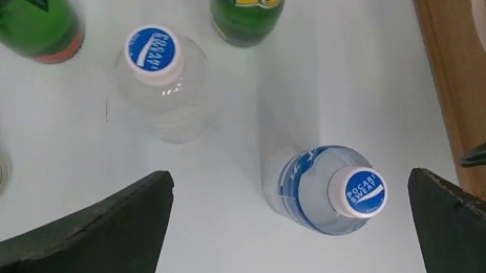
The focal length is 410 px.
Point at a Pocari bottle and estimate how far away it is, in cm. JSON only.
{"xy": [161, 65], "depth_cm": 22.2}
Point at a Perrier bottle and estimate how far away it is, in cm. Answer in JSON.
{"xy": [16, 2], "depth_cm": 29.4}
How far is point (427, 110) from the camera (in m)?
0.482
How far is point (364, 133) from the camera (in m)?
0.461
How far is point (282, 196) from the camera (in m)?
0.319
